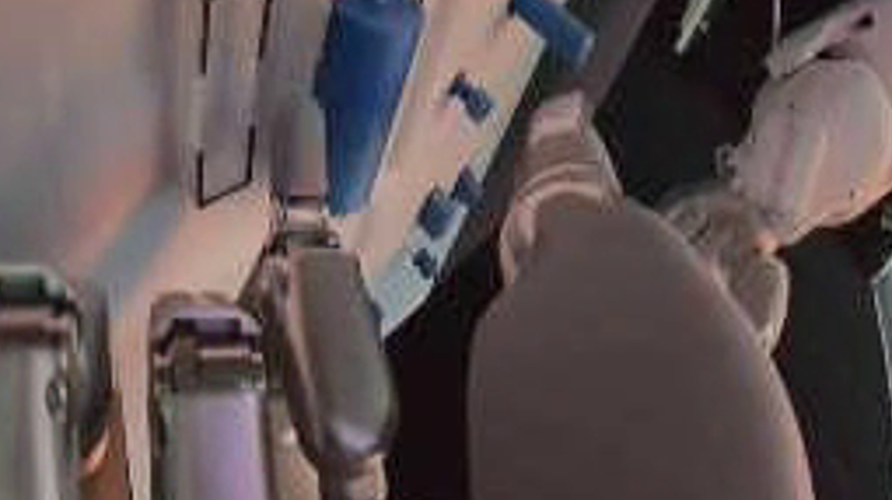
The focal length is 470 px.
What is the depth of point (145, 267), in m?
0.138
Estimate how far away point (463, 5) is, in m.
0.190
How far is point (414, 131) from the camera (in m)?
0.221
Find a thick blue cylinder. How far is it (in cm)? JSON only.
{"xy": [369, 40], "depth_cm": 11.8}
